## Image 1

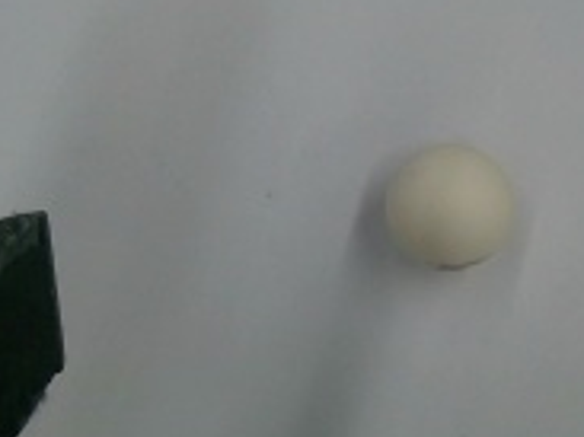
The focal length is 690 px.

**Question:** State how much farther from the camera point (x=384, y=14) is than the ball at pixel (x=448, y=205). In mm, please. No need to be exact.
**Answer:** 57 mm

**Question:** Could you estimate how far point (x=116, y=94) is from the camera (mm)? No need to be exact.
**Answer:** 266 mm

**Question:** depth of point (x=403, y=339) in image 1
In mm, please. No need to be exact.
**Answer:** 231 mm

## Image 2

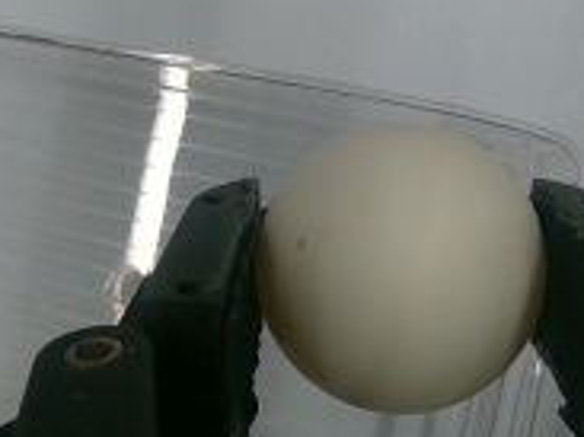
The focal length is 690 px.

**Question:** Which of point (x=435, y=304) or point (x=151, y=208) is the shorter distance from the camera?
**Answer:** Point (x=435, y=304)

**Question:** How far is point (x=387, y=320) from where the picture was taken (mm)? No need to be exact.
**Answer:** 71 mm

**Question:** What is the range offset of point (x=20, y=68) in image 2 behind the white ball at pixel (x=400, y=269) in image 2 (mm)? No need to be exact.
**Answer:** 191 mm

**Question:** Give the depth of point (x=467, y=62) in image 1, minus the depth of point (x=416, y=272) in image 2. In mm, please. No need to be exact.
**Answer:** 176 mm

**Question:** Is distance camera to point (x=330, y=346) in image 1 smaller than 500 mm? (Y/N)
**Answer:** Y

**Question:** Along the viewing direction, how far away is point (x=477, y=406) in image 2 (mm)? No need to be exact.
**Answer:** 242 mm

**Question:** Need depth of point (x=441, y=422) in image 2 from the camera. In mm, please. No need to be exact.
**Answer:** 245 mm

